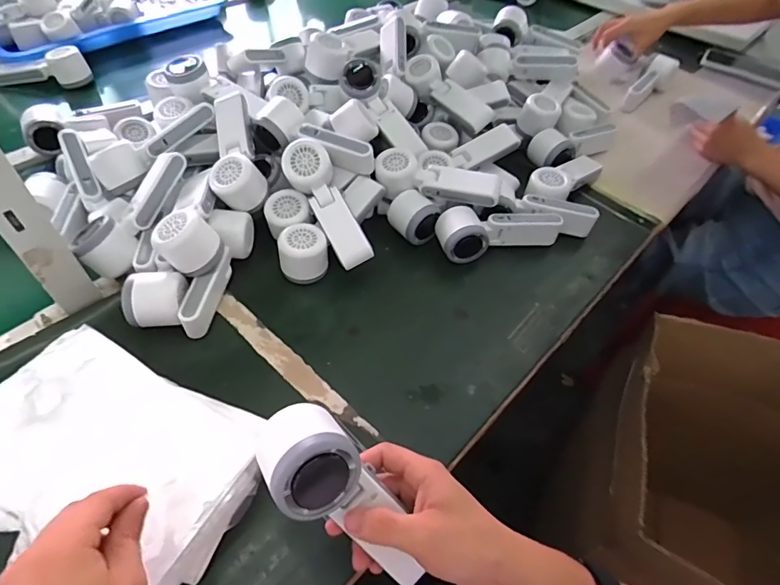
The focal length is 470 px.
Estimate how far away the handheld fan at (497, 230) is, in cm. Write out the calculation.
Endpoints: (434, 230), (555, 240)
Physical size ≈ 16.2 cm
Size in pixels = √((555 - 434)² + (240 - 230)²) = 121 px
Distance = focal length × physical size / size in pixels = 470 × 16.2 / 121 = 62.9 cm
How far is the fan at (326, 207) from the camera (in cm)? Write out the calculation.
Endpoints: (294, 140), (363, 262)
Physical size ≈ 17.2 cm
Size in pixels = √((363 - 294)² + (262 - 140)²) = 140 px
Distance = focal length × physical size / size in pixels = 470 × 17.2 / 140 = 57.7 cm
